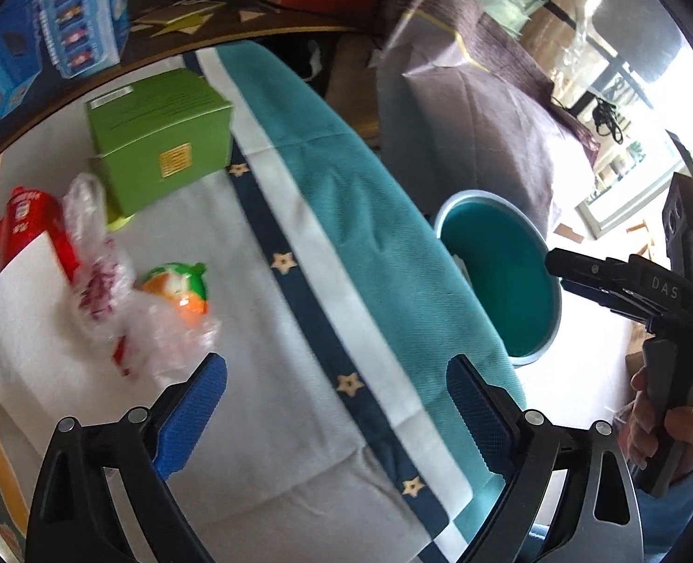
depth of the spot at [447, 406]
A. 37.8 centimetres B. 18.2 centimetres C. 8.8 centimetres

B

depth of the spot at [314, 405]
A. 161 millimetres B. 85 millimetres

A

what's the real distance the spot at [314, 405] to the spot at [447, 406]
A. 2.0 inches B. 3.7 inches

B

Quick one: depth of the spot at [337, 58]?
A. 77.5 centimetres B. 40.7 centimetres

B

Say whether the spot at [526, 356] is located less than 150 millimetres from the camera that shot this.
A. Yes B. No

B

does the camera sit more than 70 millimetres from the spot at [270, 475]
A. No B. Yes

B

